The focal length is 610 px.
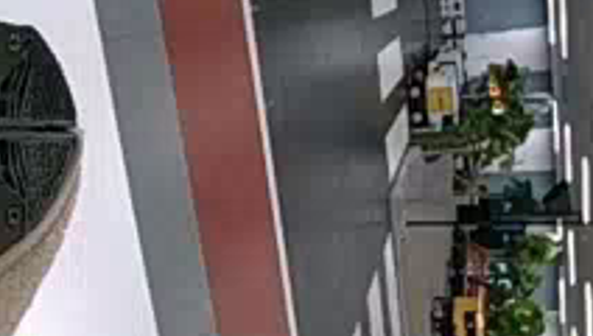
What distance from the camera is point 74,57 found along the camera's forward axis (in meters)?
0.508

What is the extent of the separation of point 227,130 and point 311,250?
1.466m

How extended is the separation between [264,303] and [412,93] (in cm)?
647.9

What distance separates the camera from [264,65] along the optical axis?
323.0 cm

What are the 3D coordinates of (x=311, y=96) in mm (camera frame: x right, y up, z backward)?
(101, 493, -4143)

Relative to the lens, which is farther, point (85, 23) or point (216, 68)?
point (216, 68)

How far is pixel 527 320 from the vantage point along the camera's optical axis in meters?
10.630

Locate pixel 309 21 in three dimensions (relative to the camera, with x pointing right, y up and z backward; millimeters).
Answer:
(83, 1013, -4121)

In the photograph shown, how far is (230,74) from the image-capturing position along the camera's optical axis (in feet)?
9.213

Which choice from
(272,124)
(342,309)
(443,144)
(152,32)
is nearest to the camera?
(152,32)

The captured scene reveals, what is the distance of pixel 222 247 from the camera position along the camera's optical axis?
2.649 m

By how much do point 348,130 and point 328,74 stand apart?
70.8 centimetres

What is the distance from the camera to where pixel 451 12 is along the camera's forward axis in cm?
1462.8

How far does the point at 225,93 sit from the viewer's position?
2729 millimetres

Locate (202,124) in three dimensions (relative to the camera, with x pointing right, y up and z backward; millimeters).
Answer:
(-392, 183, -2508)

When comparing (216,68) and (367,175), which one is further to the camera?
(367,175)

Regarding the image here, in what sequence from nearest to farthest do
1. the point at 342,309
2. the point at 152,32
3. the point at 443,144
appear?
the point at 152,32 → the point at 342,309 → the point at 443,144

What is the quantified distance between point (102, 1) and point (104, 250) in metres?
1.498

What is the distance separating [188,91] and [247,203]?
2.496 ft

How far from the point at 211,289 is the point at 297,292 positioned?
1188 millimetres

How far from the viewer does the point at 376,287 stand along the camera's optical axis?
5899 millimetres

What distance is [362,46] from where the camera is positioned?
5.900 metres

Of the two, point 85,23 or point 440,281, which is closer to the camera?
point 85,23
